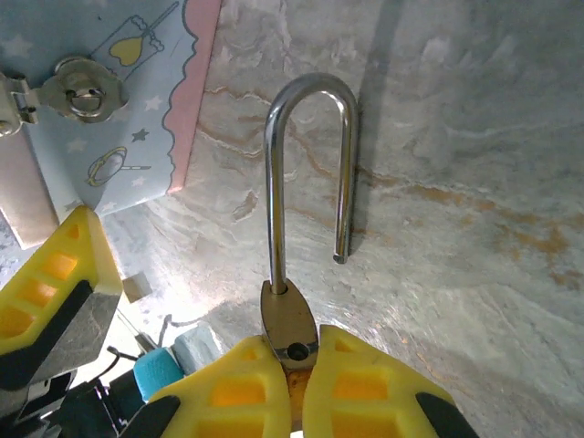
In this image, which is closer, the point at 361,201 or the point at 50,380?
the point at 361,201

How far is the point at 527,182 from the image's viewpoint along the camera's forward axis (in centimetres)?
6.1

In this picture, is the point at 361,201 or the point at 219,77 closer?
the point at 361,201

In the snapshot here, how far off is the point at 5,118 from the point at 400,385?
0.126 m

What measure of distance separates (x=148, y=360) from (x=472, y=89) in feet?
1.315

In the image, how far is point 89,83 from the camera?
108mm

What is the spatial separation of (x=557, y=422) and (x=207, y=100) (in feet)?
0.452

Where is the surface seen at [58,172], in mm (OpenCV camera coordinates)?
(-85, -17, 128)

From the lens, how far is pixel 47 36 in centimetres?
9.6

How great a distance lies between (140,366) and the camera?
369 millimetres

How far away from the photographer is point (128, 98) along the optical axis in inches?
4.78

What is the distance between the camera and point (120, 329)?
2.108ft

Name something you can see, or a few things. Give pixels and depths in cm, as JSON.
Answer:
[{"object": "padlock", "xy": [290, 327], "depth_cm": 8.6}]

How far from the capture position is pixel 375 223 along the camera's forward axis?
0.303ft

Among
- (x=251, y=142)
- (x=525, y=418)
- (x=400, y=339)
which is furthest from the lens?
(x=251, y=142)

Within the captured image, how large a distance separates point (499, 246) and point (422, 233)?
0.017m

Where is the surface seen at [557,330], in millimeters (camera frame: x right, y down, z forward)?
(49, 21, 66)

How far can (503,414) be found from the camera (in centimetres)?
8.3
